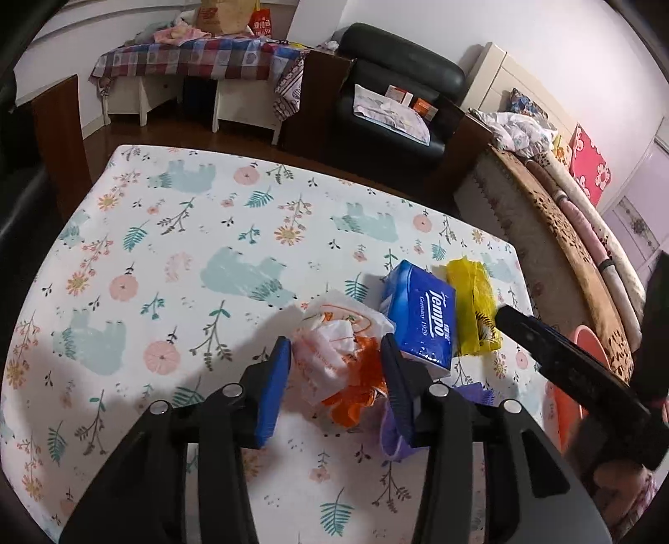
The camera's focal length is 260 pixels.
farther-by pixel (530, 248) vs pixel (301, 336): 57.2 centimeters.
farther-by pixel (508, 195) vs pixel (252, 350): 68.7 centimeters.
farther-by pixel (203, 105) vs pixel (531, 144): 36.5 centimeters.
